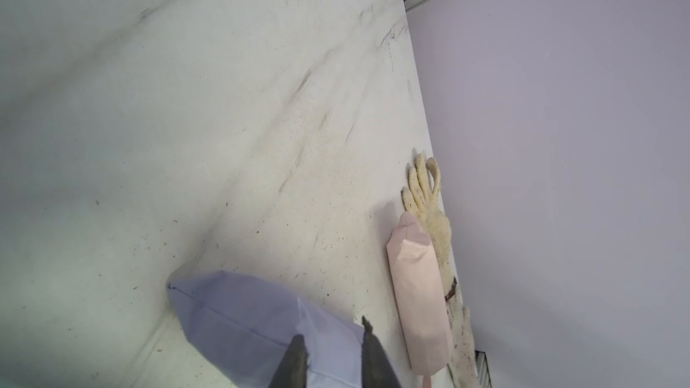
Operator: How far in the gripper's pointing direction does the cream knitted work glove at (422, 198) lie beyond the fingertips?
Robot: 0.301 m
Operator: Where's the cream knitted work glove at (422, 198) relative to the claw, left or right?
Robot: right
Operator: Measure the sideways offset of the pastel pink pouch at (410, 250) from the jaws.
Robot: 0.074 m to the right
Operator: If I'm looking through this camera, how far away is the pastel pink pouch?
Robot: 0.291 m
